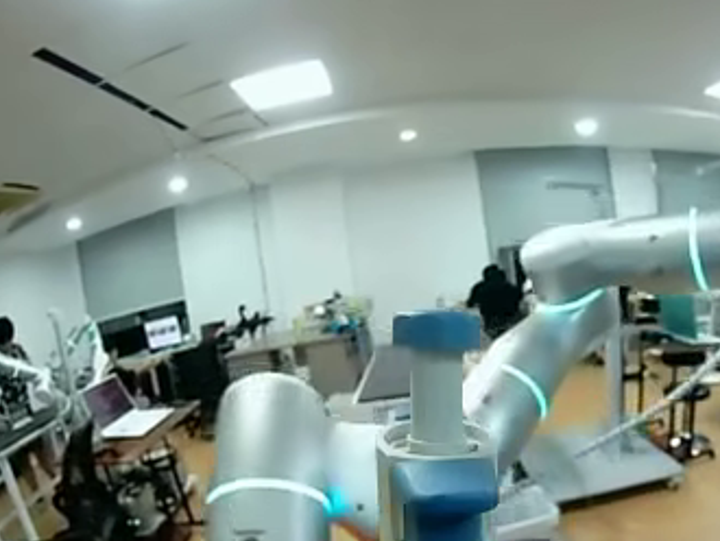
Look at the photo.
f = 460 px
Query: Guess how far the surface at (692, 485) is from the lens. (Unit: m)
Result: That's 1.75 m.
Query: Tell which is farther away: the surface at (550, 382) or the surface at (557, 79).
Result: My answer is the surface at (557, 79).
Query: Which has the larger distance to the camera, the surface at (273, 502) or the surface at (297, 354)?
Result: I'd go with the surface at (297, 354).
